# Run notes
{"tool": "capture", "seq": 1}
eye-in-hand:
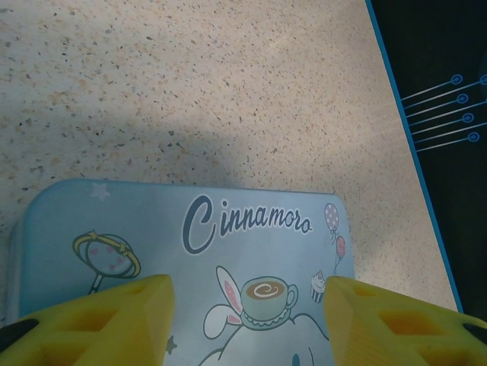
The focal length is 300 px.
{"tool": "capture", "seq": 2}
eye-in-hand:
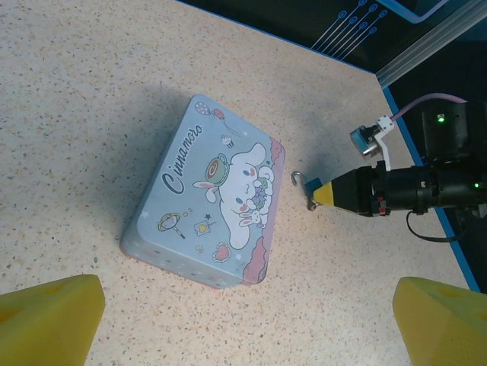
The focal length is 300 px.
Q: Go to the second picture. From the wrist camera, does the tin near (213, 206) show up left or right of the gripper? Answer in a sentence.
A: The side of the gripper that the tin near (213, 206) is on is the left.
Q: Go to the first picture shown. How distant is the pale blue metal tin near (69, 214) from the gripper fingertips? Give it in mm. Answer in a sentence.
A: From the fingertips, the distance to the pale blue metal tin near (69, 214) comes to 57 millimetres.
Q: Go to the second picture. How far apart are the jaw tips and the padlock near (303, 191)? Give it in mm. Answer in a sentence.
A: The straight-line distance between the gripper tips and the padlock near (303, 191) is 384 millimetres.
